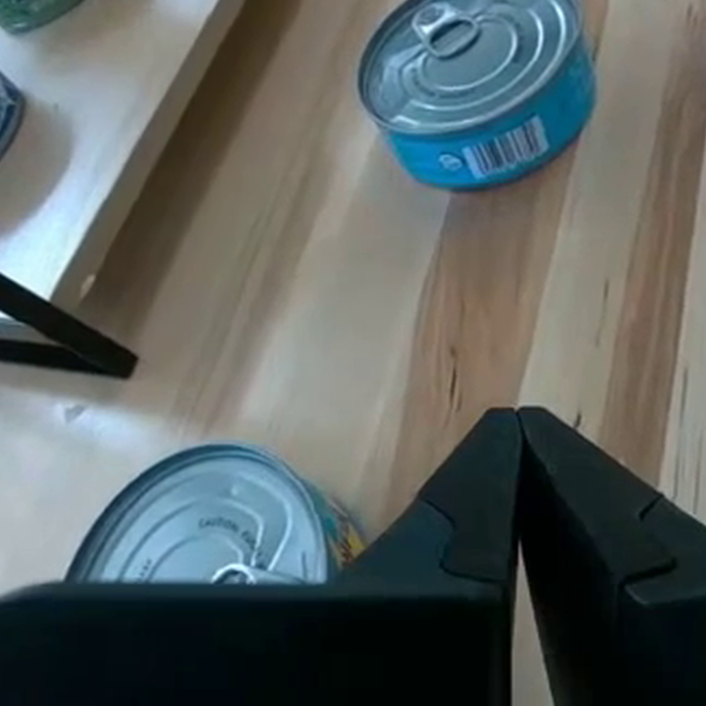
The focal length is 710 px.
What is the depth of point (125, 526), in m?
0.202
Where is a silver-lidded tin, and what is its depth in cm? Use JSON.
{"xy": [218, 519], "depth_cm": 19.4}
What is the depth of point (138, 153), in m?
0.275
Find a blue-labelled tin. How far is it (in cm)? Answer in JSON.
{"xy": [476, 77], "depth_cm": 24.4}
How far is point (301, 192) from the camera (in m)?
0.293
